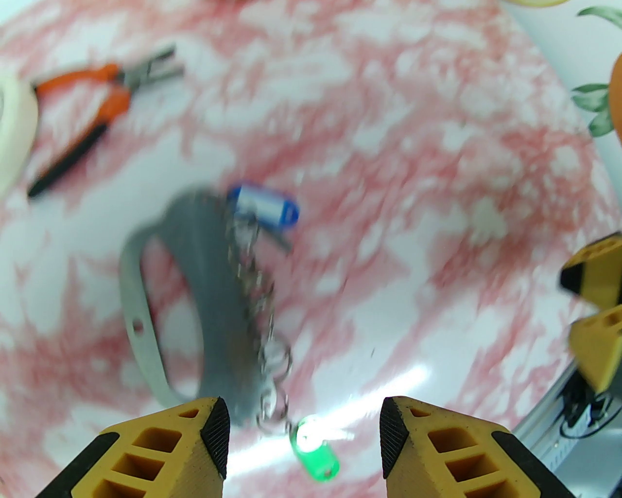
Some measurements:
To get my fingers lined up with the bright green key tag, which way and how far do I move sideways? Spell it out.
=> One centimetre to the right
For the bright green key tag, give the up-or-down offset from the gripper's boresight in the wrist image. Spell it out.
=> Eleven centimetres down
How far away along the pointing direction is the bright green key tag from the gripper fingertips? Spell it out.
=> Five centimetres
